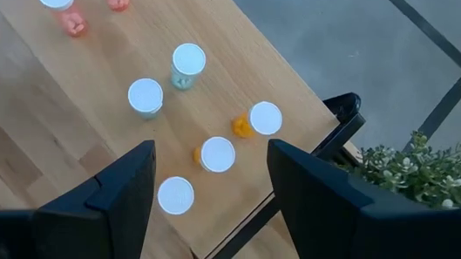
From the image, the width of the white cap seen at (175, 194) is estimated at 2.6 cm.
